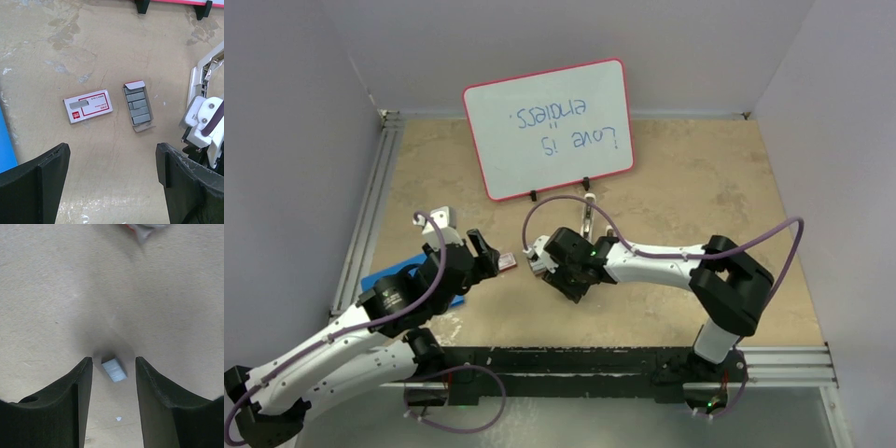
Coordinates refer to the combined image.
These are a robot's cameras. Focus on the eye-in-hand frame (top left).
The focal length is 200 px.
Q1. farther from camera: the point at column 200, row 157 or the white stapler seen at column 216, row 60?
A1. The white stapler seen at column 216, row 60

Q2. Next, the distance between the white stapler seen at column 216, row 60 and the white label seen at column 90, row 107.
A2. 246 mm

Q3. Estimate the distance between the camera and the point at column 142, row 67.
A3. 364 mm

